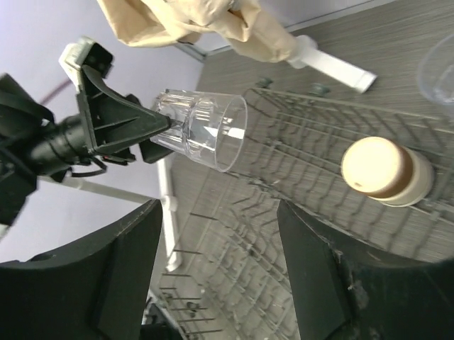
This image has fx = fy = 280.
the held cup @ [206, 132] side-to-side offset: left: 14 millimetres
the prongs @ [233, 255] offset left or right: right: 23 millimetres
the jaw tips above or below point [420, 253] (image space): above
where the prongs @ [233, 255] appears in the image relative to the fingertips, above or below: below
